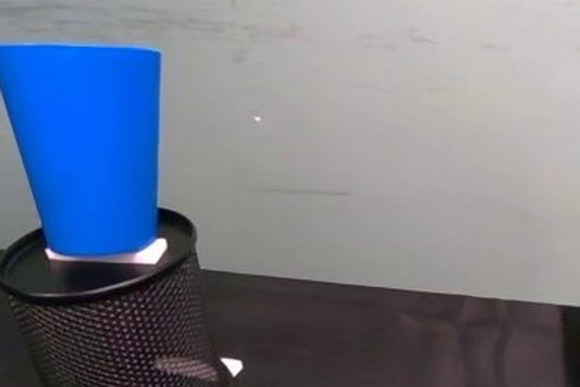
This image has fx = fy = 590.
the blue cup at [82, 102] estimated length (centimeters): 8.2
